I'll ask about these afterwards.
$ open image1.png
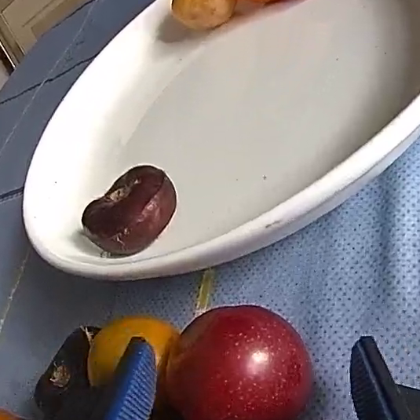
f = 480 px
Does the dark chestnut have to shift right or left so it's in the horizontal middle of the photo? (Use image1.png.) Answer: right
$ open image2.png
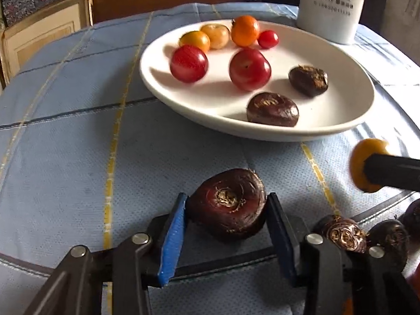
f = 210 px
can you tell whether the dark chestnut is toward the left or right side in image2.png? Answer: right
